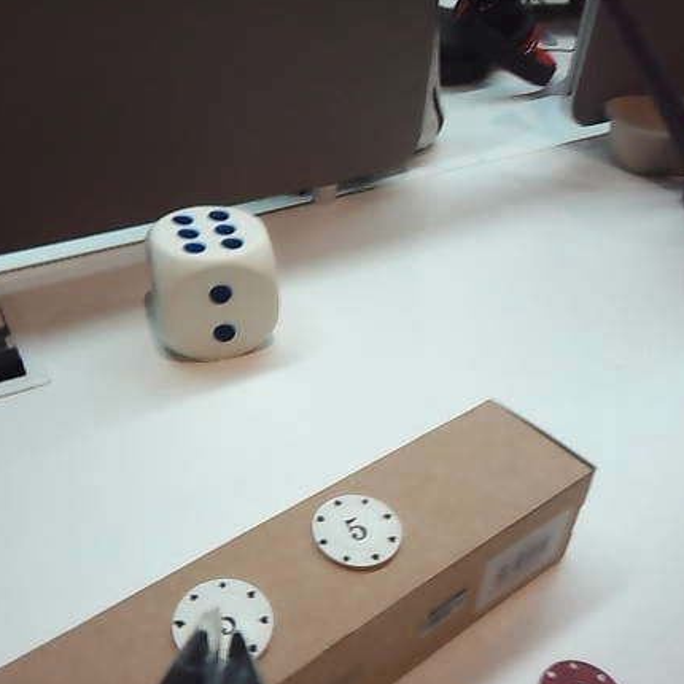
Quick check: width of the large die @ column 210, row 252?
Maybe 0.080 m.

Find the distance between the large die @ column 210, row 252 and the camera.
That's 0.470 m.

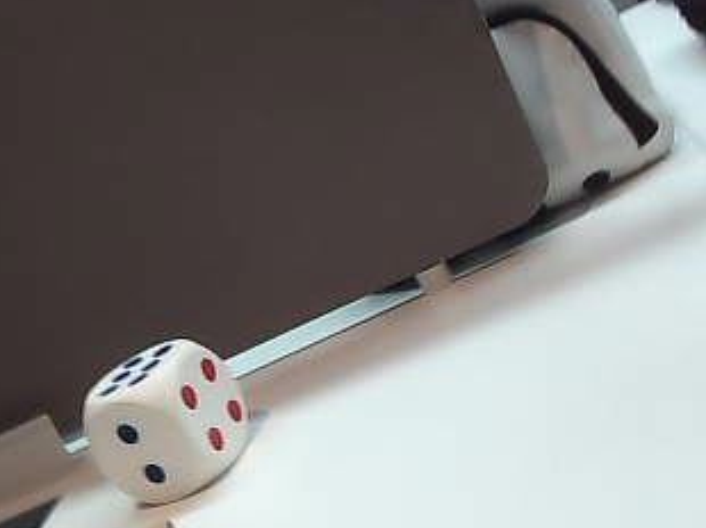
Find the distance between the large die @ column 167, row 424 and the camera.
That's 0.647 m.

